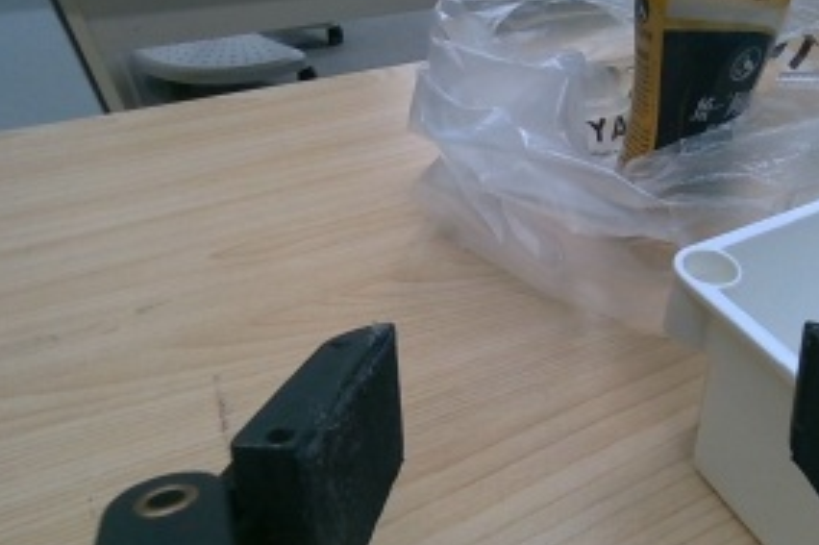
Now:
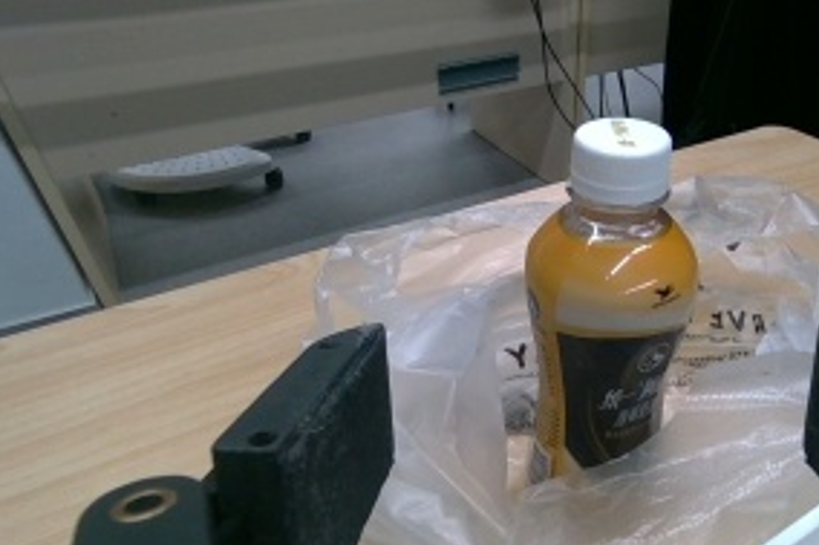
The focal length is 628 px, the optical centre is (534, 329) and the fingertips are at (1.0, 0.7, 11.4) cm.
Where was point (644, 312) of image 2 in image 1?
[746, 3]
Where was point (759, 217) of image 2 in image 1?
out of view
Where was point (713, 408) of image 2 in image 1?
[801, 87]
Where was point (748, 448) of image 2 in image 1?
out of view
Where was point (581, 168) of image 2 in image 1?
out of view
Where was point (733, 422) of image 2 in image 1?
out of view
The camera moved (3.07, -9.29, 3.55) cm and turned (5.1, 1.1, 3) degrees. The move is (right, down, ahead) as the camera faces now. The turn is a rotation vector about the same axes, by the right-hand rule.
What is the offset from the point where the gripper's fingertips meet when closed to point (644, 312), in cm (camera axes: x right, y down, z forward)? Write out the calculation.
In image 1: (746, 3)
Lens distortion: small
Corrected for the turn = (746, 3) rotated by (-5.1, -1.1, -3) degrees = (709, 63)
Parallax in y = 63 - 312 = -249 px
Pixels from centre = 63 - 329 = -266 px
Depth = (focal length · move down - pixels from centre · move ahead) / parallax = (628 · (-9.29) - (-266) · 3.55) / (-249) = (-5834.12 - (-944.3)) / (-249) = -4889.82 / (-249) = 19.6 cm
Right of the camera = (x - centre x) · depth / focal length = (644 - 534) · 19.6 / 628 = 3.4 cm
Down from the camera = (y - centre y) · depth / focal length = (312 - 329) · 19.6 / 628 = -0.5 cm
From the fingertips = (right, down, depth) - fingertips = (3.4, -0.5, 19.6) - (1.0, 0.7, 11.4) = (2.4, -1.2, 8.2) cm
Is that point where the fingertips would close? no
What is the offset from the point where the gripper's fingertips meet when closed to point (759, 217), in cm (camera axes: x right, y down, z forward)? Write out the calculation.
In image 1: out of view, so can't triangulate
Depth by eye ≈ 32.8 cm
Right of the camera = (x - centre x) · depth / focal length = (759 - 534) · 32.8 / 628 = 11.8 cm
Down from the camera = (y - centre y) · depth / focal length = (217 - 329) · 32.8 / 628 = -5.8 cm
From the fingertips = (right, down, depth) - fingertips = (11.8, -5.8, 32.8) - (1.0, 0.7, 11.4) = (10.8, -6.5, 21.4) cm
Is that point where the fingertips would close? no
